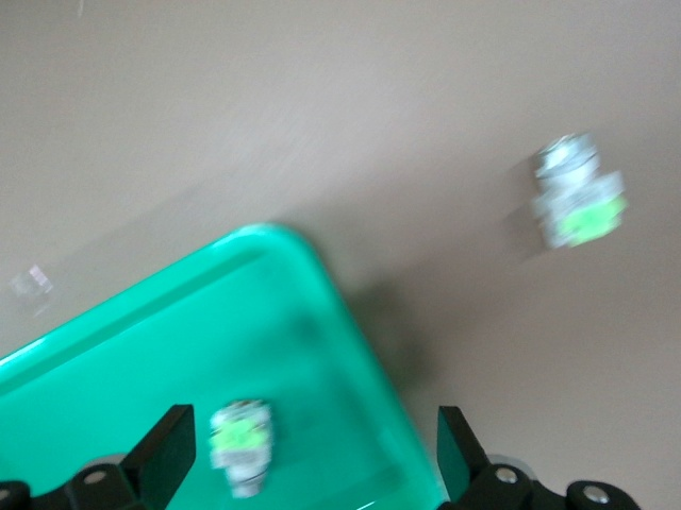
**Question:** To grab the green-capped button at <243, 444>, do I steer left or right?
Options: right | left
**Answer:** left

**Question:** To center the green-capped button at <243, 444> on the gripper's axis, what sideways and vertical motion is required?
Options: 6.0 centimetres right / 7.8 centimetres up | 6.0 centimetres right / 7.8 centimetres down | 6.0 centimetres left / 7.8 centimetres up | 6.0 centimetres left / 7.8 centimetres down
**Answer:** 6.0 centimetres left / 7.8 centimetres down

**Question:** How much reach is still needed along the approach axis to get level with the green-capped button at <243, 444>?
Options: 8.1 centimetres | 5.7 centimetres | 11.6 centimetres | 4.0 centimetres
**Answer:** 11.6 centimetres

